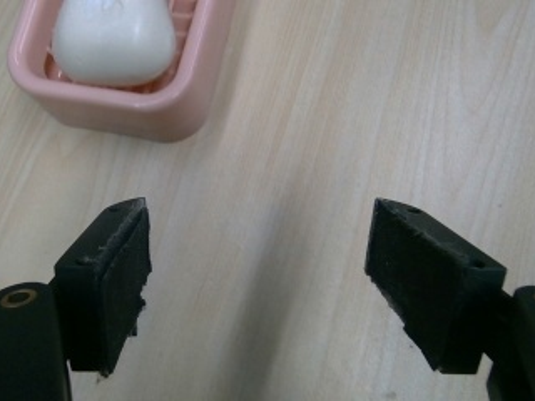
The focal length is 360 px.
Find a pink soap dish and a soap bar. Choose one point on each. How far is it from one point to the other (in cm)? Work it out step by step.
Pink soap dish: pixel (157, 111), depth ≈ 14.7 cm
Soap bar: pixel (116, 34), depth ≈ 13.7 cm
Offset across the image ≈ 3.0 cm
Depth offset = 14.7 - 13.7 = 1.0 cm
Distance = √(offset across the image² + depth offset²) = √(3.0² + 1.0²) = 3.2 cm
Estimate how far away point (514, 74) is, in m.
0.17
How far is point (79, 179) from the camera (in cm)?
17.6
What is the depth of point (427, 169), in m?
0.16
